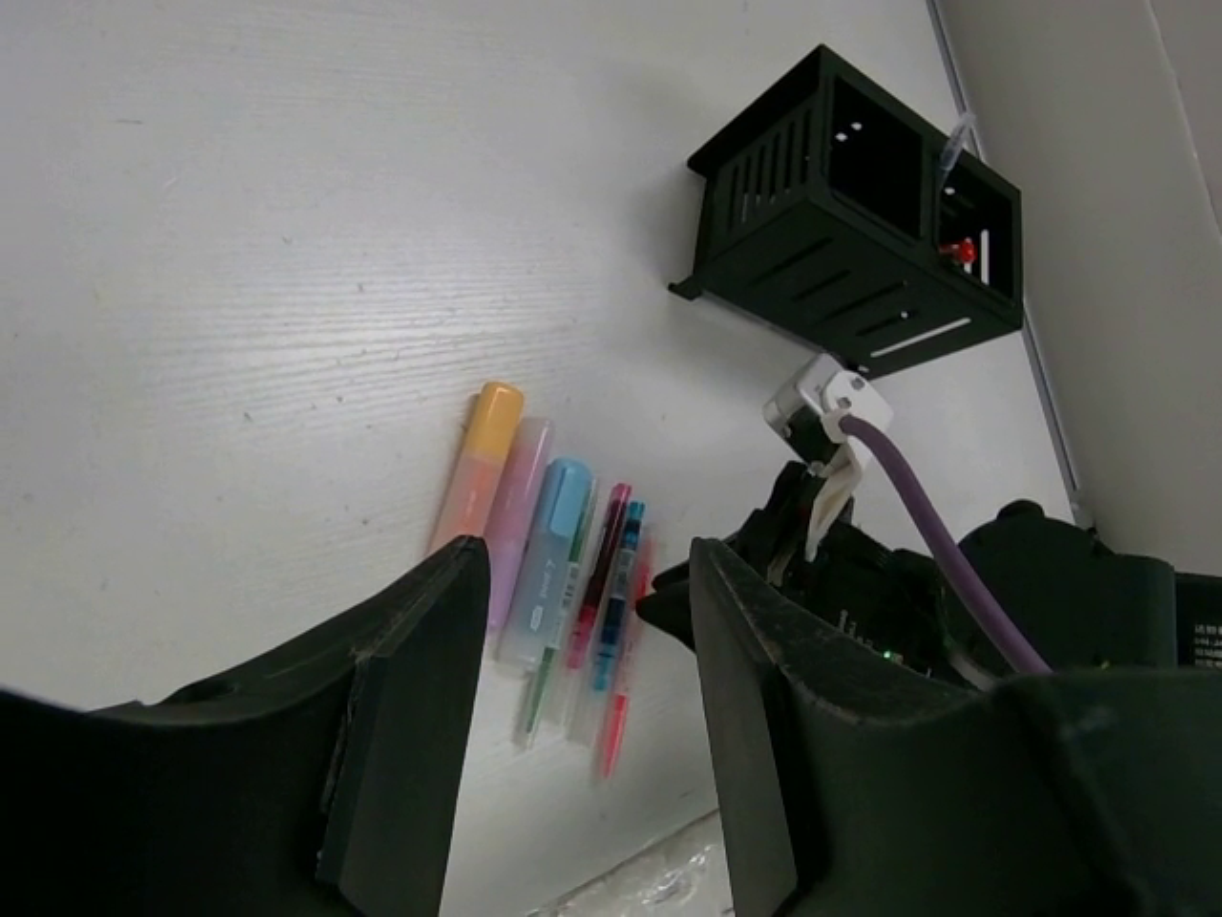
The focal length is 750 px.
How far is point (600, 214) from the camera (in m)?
0.473
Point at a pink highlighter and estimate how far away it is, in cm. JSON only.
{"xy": [516, 501], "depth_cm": 39.4}
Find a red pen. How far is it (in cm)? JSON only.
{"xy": [617, 711], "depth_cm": 41.8}
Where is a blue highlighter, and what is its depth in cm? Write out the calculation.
Location: (566, 482)
Edges: (520, 665), (574, 460)
Size in the image = sqrt((574 - 520)^2 + (665 - 460)^2) = 212 px
Actual size: about 11.4 cm
Distance = focal length * actual size / size in the image = 750 * 11.4 / 212 = 40.3 cm
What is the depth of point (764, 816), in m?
0.078
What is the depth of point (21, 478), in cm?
30.1
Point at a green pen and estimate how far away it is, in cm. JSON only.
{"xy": [537, 692], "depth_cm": 39.7}
